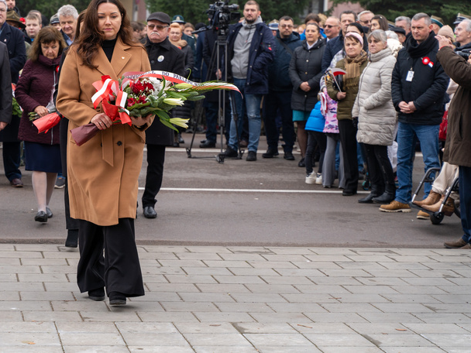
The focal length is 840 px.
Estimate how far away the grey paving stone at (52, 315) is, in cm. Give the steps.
Edges: (22, 316), (81, 316)
Physical size ~ 37.7 cm
Apparent size = 81 - 22 = 59 px
Distance = focal length * physical size / apparent size = 840 * 37.7 / 59 = 536.7 cm
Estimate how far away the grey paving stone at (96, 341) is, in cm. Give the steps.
Edges: (61, 340), (124, 341)
Physical size ~ 36.4 cm
Apparent size = sqrt((124 - 61)**2 + (341 - 340)**2) = 63 px
Distance = focal length * physical size / apparent size = 840 * 36.4 / 63 = 485.3 cm
